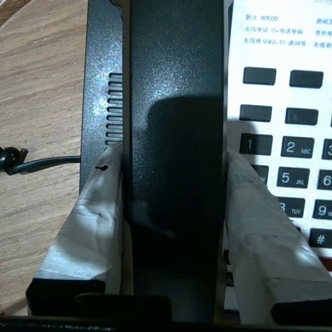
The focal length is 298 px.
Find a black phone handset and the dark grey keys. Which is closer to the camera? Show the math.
Black phone handset: pixel (174, 116), depth ≈ 11.3 cm
Dark grey keys: pixel (293, 177), depth ≈ 14.4 cm
Comparison: 11.3 < 14.4
Answer: black phone handset
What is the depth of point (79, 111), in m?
0.19
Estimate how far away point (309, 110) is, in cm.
14.0
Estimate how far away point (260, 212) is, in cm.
9.6
